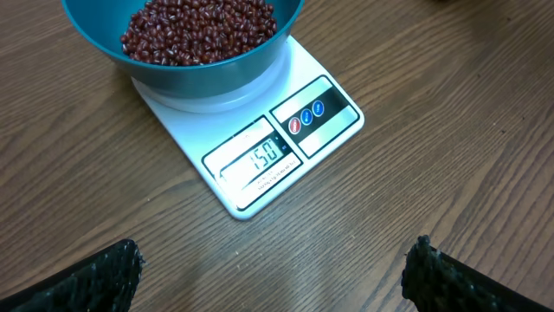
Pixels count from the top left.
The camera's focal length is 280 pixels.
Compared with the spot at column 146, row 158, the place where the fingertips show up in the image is lower.
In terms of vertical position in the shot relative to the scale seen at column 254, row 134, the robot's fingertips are further down.
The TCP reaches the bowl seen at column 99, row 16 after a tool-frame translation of 133 millimetres to the left, 75 millimetres up and 161 millimetres forward.
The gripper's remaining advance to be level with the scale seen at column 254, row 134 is 155 millimetres.
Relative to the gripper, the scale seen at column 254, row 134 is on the left.
